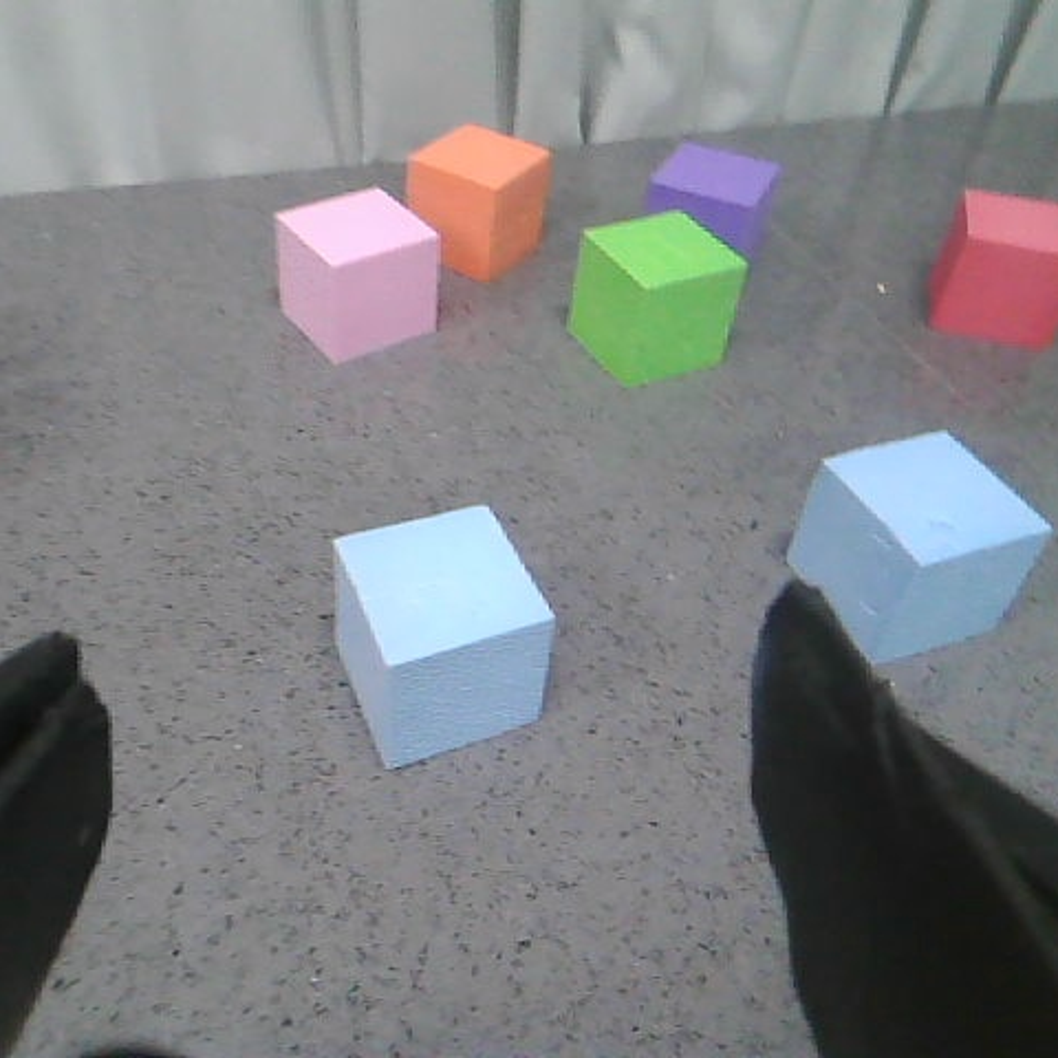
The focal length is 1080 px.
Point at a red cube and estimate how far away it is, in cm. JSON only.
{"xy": [1015, 258], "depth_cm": 57.1}
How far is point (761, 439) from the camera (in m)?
0.53
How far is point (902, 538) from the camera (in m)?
0.39
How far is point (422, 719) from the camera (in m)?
0.36
